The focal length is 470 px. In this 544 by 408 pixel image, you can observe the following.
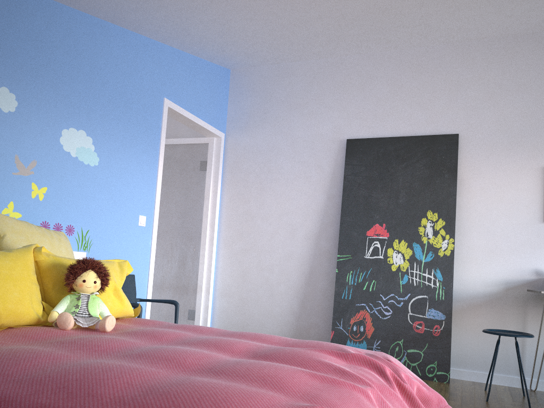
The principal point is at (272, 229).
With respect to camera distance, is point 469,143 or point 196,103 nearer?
point 469,143

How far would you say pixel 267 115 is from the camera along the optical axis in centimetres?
470

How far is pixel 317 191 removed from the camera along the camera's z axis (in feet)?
14.5

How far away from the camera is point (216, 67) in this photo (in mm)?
4648

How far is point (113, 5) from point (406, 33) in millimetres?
2212

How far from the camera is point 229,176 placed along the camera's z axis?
15.7 ft

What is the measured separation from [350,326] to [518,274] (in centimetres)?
138

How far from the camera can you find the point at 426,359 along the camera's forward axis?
3.69 metres

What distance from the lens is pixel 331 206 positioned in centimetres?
434

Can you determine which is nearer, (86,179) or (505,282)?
(86,179)

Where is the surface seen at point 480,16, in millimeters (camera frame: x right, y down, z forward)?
(1488, -1521, 3357)

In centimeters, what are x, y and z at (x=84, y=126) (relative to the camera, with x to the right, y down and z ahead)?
(-124, -68, 310)

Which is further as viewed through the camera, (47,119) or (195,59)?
(195,59)

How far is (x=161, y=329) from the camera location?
2.14 meters

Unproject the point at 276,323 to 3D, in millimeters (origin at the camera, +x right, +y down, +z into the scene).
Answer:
(43, 879, 4429)

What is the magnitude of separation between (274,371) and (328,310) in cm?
288

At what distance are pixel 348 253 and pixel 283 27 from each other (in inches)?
74.8

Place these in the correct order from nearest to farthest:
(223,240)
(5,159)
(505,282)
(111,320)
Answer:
1. (111,320)
2. (5,159)
3. (505,282)
4. (223,240)

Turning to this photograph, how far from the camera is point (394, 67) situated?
4243mm

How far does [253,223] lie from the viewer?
463 centimetres

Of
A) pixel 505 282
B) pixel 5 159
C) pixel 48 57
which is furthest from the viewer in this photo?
pixel 505 282

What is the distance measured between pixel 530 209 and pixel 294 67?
2.50 meters

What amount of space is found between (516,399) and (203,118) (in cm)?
344
